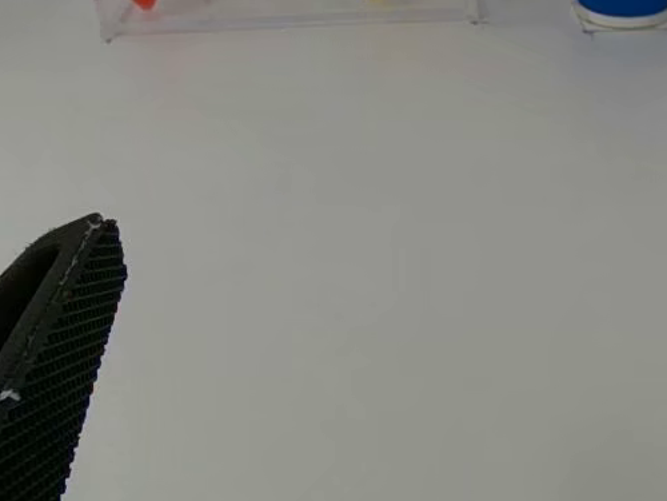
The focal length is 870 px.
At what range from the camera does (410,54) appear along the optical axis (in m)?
0.507

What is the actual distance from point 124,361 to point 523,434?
0.143 m

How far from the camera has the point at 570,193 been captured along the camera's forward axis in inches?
15.05

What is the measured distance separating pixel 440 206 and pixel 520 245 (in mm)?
43

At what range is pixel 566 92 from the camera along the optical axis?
0.458m

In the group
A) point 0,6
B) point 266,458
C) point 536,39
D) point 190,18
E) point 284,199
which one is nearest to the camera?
point 266,458

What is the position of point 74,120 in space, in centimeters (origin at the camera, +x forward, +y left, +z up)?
(47.0, 13.7, 6.8)

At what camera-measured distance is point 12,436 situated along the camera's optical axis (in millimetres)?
91

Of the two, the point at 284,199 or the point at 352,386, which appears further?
the point at 284,199

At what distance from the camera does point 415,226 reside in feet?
1.214

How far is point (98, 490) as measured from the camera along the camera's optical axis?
270mm

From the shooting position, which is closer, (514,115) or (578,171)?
(578,171)

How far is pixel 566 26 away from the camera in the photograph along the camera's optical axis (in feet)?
1.733

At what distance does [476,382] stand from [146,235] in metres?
0.164

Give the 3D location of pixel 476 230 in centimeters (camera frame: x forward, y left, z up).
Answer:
(36.3, -6.1, 0.8)

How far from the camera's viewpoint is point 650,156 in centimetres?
40.0

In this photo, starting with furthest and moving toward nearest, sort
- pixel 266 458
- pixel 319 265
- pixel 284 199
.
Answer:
pixel 284 199, pixel 319 265, pixel 266 458

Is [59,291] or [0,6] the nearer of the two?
[59,291]

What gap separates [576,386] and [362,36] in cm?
30.7

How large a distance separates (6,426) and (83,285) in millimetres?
28

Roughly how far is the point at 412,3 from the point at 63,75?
21.7 cm

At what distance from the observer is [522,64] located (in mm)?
488

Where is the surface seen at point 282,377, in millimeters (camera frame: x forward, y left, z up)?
(303, 17, -44)
